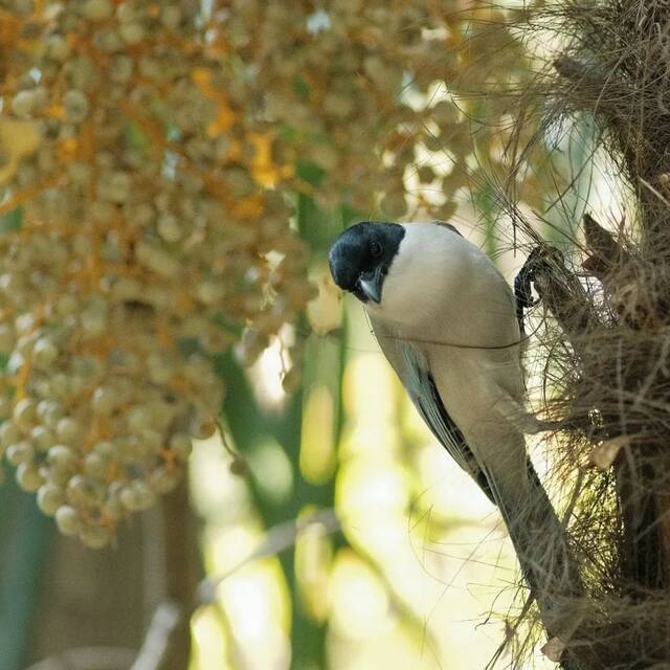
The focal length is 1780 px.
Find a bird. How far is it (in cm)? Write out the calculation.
Location: (464, 378)
Edges: (388, 224), (571, 632)
Size in pixels = √((571 − 388)² + (632 − 224)²) = 447 px
Real size ≈ 26.0 cm
Depth = focal length × real size ÷ size in pixels = 1780 × 26.0 ÷ 447 = 103.5 cm
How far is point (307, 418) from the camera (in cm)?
120.6
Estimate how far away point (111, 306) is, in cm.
90.5
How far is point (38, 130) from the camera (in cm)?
87.3
